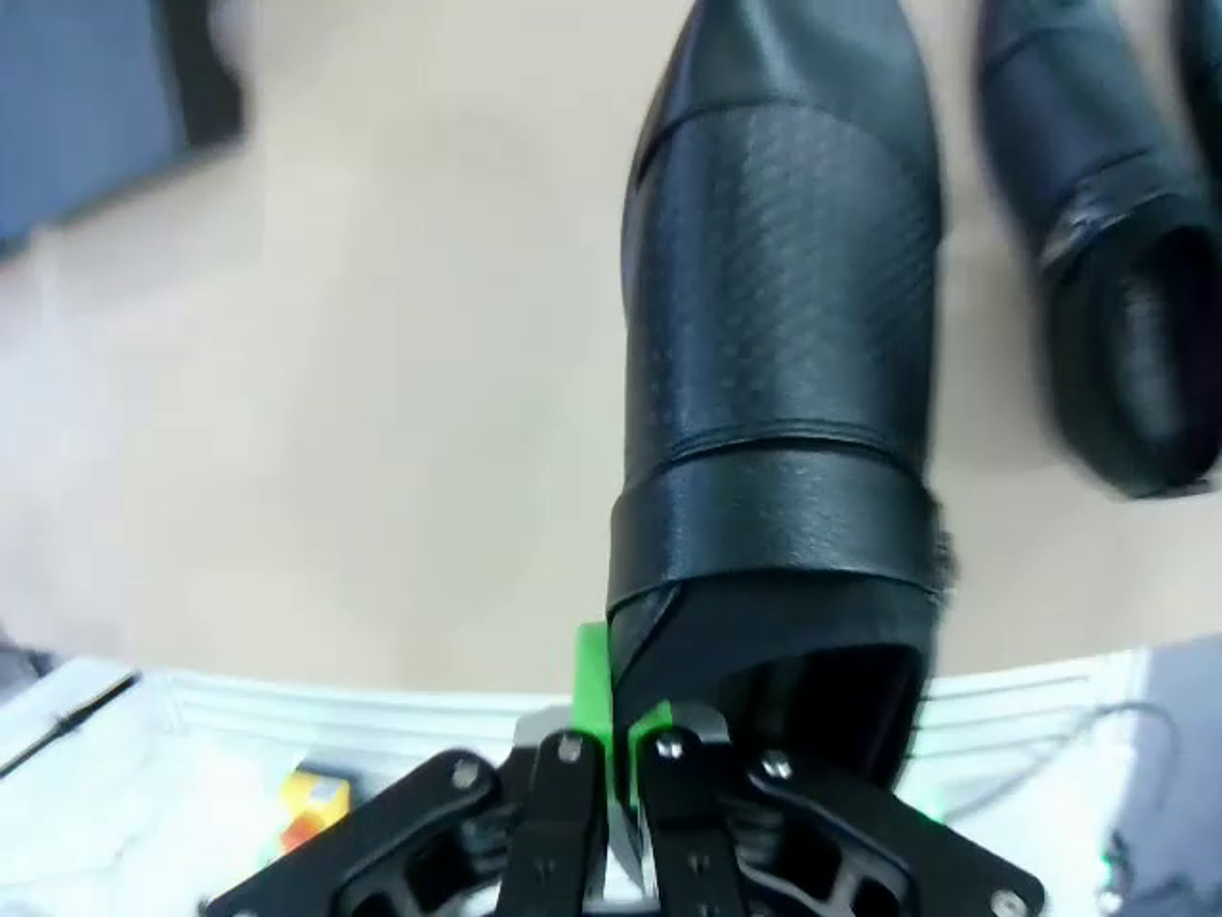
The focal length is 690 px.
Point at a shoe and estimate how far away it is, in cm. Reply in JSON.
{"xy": [778, 545], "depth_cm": 11.0}
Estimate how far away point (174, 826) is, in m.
0.56
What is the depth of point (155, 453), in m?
0.41
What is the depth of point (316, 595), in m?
0.41
